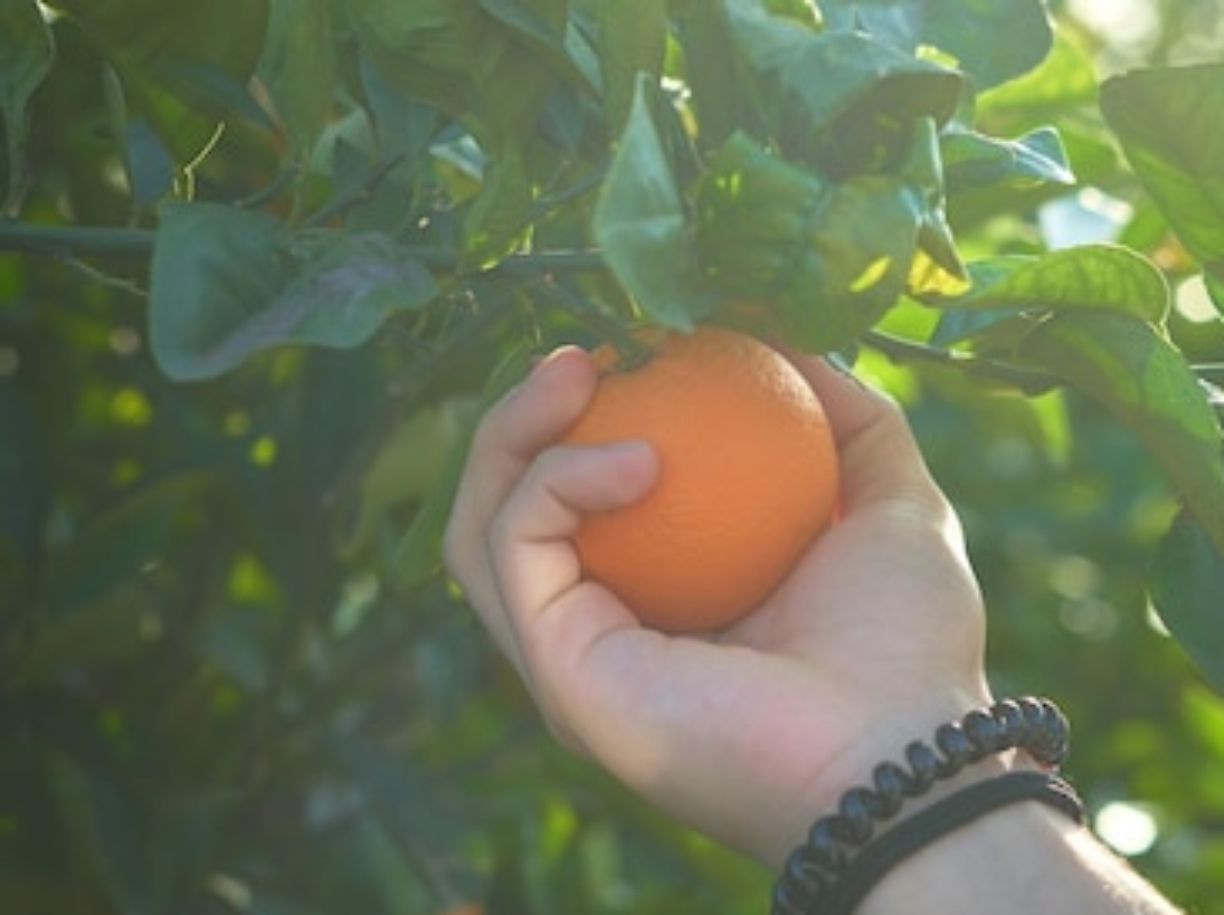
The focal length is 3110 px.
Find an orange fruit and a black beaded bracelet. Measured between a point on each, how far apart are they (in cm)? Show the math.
Orange fruit: pixel (709, 477), depth ≈ 67.6 cm
Black beaded bracelet: pixel (886, 796), depth ≈ 65.4 cm
Offset in the image plane ≈ 7.6 cm
Depth offset = 67.6 - 65.4 = 2.2 cm
Total distance = √(offset in the image plane² + depth offset²) = √(7.6² + 2.2²) = 7.9 cm
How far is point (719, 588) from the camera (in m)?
0.701
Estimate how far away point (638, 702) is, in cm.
68.3
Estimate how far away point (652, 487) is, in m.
0.680
